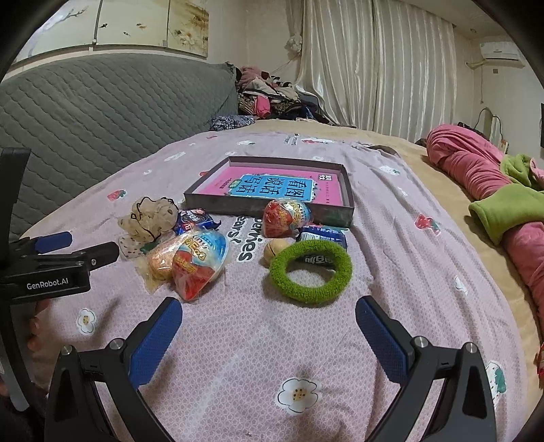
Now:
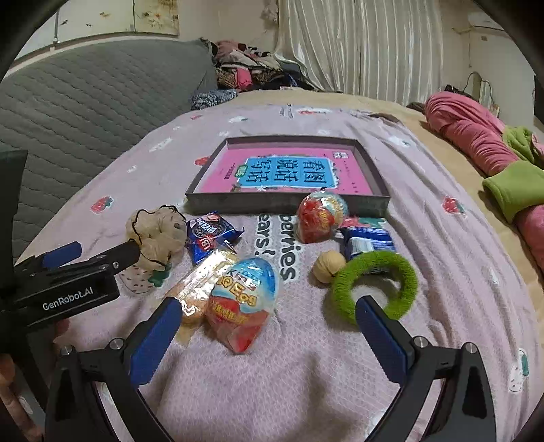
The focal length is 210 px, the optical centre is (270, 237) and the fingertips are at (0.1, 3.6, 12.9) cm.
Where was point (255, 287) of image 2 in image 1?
[207, 247]
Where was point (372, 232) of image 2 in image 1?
[325, 231]
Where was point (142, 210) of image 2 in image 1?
[147, 198]
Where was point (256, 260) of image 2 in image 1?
[214, 232]
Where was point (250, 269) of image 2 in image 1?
[207, 235]
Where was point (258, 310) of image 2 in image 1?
[205, 265]
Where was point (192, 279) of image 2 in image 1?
[169, 245]
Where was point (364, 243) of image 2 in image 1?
[312, 237]
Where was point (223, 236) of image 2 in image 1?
[202, 224]
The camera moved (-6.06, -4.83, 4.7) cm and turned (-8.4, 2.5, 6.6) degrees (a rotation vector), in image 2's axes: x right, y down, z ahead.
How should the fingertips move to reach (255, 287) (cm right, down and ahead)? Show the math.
In image 1: (207, 247)
Lens distortion: small
With the camera's turn undone = (207, 247) rotated by (8.4, -2.5, -6.6) degrees = (197, 224)
Shift in y = 224 - 287 = -63 px
Pixels from centre = 224 - 237 = -13 px
Depth = (focal length · move down - pixels from centre · move ahead) / shift = (210 · (-4.83) - (-13) · 4.7) / (-63) = (-1014.3 - (-61.1)) / (-63) = -953.2 / (-63) = 15.1 cm
Right of the camera = (x - centre x) · depth / focal length = (255 - 270) · 15.1 / 210 = -1.1 cm
Down from the camera = (y - centre y) · depth / focal length = (287 - 237) · 15.1 / 210 = 3.6 cm
Offset = (right, down, depth) - fingertips = (-1.1, 3.6, 15.1) - (0.1, 3.6, 12.9) = (-1.2, 0.0, 2.2) cm
If I closed now, would that point be between the fingertips? no
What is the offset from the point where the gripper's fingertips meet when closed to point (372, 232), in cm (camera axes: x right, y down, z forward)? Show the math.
In image 1: (325, 231)
Lens distortion: too large to triangulate
Depth ≈ 21.7 cm
Right of the camera ≈ 11.6 cm
Down from the camera ≈ -0.6 cm
Offset = (right, down, depth) - fingertips = (11.6, -0.6, 21.7) - (0.1, 3.6, 12.9) = (11.5, -4.2, 8.8) cm
If I closed now, would that point be between the fingertips? no
